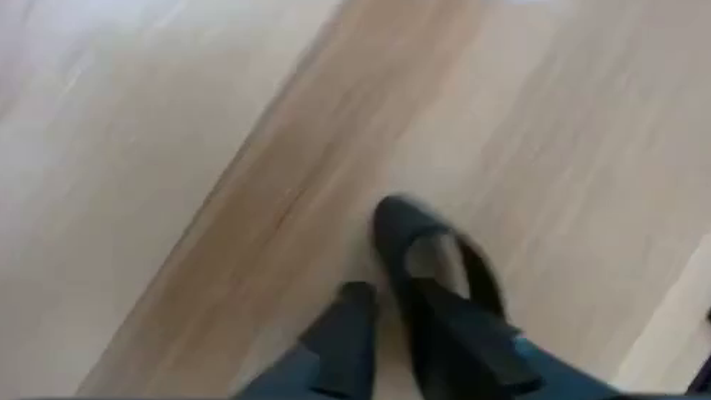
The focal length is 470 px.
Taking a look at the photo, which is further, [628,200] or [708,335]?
[708,335]

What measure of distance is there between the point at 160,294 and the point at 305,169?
0.124 feet

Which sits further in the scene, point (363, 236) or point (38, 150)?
point (363, 236)

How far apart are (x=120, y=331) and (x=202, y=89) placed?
49 millimetres

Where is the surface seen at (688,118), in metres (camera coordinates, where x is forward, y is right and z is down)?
(0.139, 0.098, -0.024)

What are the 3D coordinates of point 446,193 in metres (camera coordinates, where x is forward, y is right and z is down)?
(0.111, 0.021, -0.001)

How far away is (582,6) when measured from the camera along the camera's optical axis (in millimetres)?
115

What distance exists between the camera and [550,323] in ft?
0.441

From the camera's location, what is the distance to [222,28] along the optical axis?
8.4 cm

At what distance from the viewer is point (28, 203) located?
77 millimetres

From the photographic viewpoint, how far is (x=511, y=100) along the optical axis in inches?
4.43

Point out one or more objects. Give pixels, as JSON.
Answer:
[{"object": "black rubber band", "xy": [436, 266]}]

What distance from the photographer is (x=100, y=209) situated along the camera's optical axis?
8.2cm

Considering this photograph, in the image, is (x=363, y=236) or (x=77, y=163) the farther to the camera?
(x=363, y=236)

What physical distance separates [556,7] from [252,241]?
3.48 inches

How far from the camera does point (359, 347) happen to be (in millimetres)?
69

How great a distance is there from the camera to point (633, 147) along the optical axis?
0.435ft

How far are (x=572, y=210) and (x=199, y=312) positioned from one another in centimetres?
9.9
